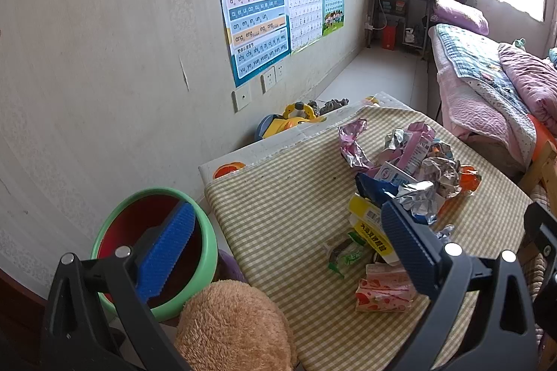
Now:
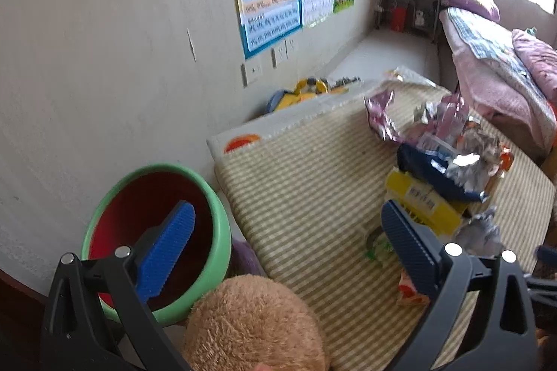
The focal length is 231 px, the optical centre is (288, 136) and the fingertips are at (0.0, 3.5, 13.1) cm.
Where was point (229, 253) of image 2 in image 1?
[216, 261]
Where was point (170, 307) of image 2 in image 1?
[166, 305]
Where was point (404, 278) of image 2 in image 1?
[361, 287]
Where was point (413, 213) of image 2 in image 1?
[372, 232]
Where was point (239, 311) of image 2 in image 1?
[219, 306]
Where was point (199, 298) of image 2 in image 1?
[190, 297]
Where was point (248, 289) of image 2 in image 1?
[227, 289]
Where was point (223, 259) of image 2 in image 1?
[210, 266]
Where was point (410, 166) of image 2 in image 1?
[367, 193]
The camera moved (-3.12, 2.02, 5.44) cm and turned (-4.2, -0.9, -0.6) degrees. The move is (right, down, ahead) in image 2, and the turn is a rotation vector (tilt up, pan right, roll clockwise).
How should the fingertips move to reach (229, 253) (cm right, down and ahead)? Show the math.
In image 1: (216, 261)
Lens distortion: too large to triangulate
Estimated depth ≈ 23.7 cm
Right of the camera ≈ -6.8 cm
Down from the camera ≈ 13.5 cm
Offset = (right, down, depth) - fingertips = (-6.8, 13.5, 23.7) - (0.0, 3.5, 13.1) = (-6.8, 10.0, 10.6) cm
Is that point where the fingertips would close? no
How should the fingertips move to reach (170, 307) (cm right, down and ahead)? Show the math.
In image 1: (166, 305)
Lens distortion: too large to triangulate
Estimated depth ≈ 15.8 cm
Right of the camera ≈ -11.8 cm
Down from the camera ≈ 17.0 cm
Offset = (right, down, depth) - fingertips = (-11.8, 17.0, 15.8) - (0.0, 3.5, 13.1) = (-11.8, 13.5, 2.7) cm
Is that point where the fingertips would close? no
